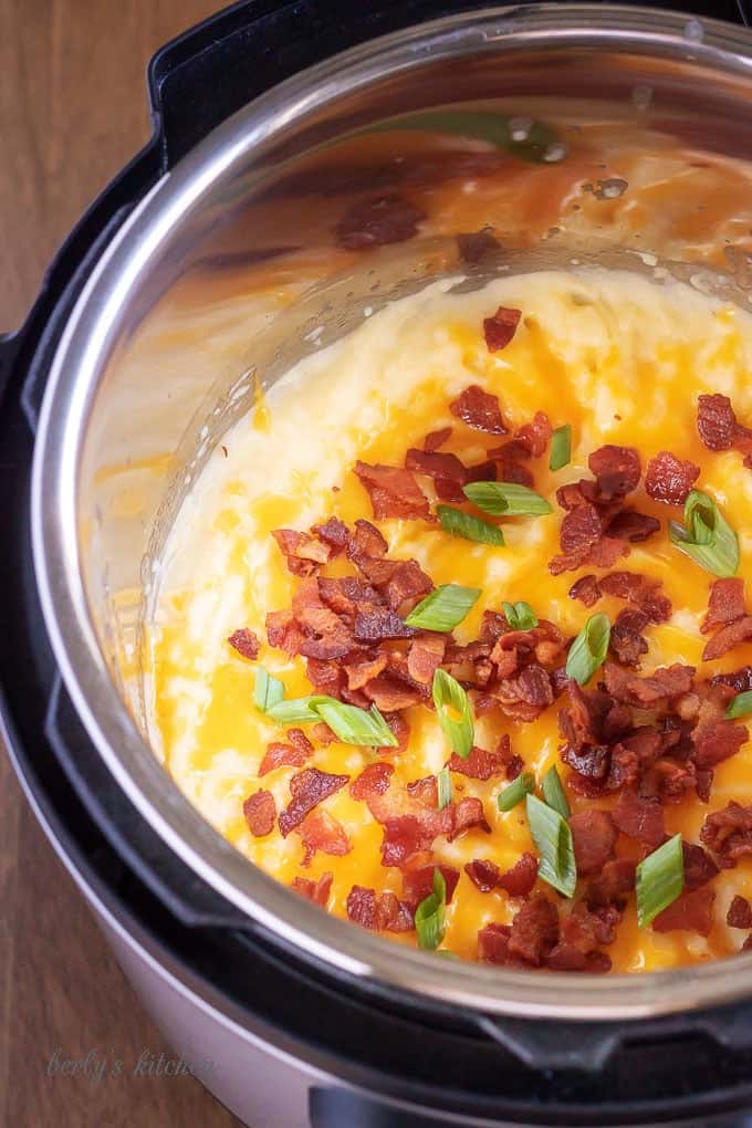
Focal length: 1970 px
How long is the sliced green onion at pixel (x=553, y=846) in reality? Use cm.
2.5 centimetres
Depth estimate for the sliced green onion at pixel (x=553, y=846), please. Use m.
0.465 metres
